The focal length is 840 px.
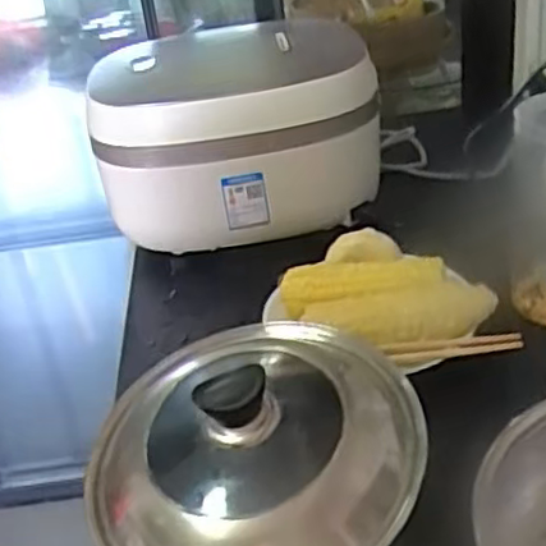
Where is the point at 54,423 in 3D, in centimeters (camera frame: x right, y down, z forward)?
(-49.6, 34.1, 192.0)

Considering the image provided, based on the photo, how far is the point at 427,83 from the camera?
1.92 m

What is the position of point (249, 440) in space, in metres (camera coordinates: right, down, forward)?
(-0.017, 0.124, 0.631)

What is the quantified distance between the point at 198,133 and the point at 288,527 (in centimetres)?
40.9

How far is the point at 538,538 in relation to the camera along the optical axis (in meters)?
0.59

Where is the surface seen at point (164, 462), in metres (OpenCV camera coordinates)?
(-0.091, 0.158, 0.709)

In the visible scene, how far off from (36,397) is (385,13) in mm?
1169

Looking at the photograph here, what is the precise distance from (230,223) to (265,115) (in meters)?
0.13

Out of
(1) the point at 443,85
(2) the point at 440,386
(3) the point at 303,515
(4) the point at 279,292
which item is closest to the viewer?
(3) the point at 303,515

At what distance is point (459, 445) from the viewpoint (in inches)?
25.67

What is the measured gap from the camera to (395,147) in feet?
3.53

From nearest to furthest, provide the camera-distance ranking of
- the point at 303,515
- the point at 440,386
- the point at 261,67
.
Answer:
1. the point at 303,515
2. the point at 440,386
3. the point at 261,67

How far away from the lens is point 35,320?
2.00 m

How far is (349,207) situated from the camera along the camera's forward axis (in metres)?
0.93

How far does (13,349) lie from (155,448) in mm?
1389

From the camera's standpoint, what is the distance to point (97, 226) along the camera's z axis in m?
1.40

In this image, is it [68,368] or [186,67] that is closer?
[186,67]

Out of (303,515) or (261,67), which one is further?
(261,67)

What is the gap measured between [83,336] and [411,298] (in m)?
1.39

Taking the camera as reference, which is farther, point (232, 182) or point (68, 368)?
point (68, 368)

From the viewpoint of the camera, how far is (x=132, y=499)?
713mm

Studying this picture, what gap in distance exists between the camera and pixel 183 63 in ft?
3.27

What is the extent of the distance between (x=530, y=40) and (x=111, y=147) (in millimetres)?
681
